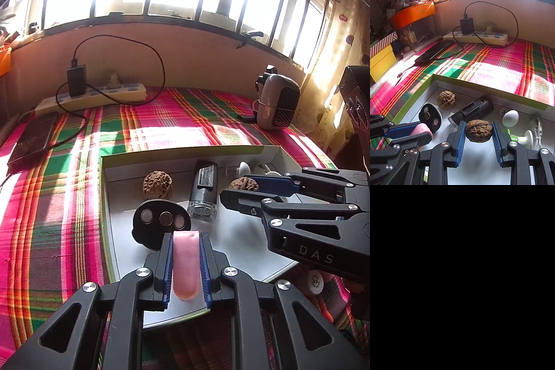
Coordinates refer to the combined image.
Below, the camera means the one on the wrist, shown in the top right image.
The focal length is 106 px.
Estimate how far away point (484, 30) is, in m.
0.411
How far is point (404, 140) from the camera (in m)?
0.090
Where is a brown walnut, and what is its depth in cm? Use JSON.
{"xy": [478, 133], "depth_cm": 10.4}
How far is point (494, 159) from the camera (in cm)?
11.9
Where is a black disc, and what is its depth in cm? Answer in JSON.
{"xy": [430, 118], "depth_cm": 14.3}
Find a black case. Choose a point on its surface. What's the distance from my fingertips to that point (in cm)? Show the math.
Where the fingertips would meet: pixel (478, 127), depth: about 12.9 cm
Black case: pixel (477, 108), depth: about 14.5 cm
Forward = object depth - fingertip depth = 14.5 - 12.9 = 1.6 cm
Right of the fingertips: about -0.2 cm
Down from the fingertips: about -2.1 cm
Total distance = sqrt(forward^2 + right^2 + down^2) = sqrt(1.6^2 + (-0.2)^2 + (-2.1)^2) = 2.6 cm
